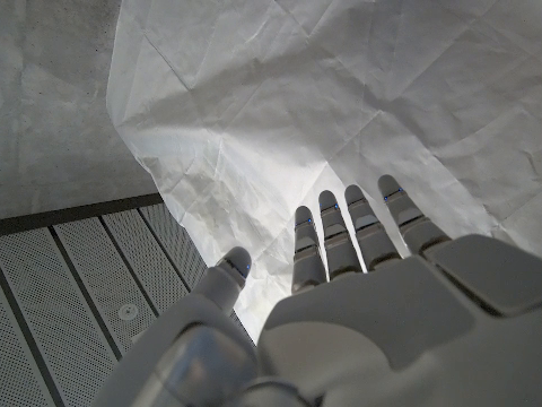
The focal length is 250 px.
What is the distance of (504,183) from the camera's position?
309mm

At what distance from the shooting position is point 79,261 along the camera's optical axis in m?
1.262

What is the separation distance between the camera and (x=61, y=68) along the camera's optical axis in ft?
3.121

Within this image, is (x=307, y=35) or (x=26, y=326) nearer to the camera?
(x=307, y=35)

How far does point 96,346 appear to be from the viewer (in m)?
1.088

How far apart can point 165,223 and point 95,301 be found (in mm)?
549

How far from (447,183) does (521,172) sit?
3.45 inches

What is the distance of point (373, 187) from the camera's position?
0.390 metres

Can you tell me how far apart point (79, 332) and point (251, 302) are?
34.16 inches

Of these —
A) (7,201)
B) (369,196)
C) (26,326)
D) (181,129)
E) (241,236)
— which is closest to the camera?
(369,196)

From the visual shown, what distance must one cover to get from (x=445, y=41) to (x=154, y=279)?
4.825ft

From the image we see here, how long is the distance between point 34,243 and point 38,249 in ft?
0.107

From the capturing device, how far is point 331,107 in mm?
447

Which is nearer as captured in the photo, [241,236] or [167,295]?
[241,236]

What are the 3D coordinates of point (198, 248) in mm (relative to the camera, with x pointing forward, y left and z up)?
(745, 203, -118)

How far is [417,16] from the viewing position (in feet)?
1.308

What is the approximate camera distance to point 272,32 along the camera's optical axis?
56.4 centimetres

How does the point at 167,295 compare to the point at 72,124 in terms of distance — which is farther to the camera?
the point at 167,295

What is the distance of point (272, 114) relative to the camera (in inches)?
20.43

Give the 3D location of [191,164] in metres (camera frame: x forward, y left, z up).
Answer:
(0.744, 0.219, 0.100)

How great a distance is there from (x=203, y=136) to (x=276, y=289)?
0.390 meters

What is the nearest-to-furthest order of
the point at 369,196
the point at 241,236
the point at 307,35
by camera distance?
the point at 369,196, the point at 307,35, the point at 241,236

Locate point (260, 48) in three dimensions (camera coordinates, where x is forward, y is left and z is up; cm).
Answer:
(59.0, 2.1, 32.6)
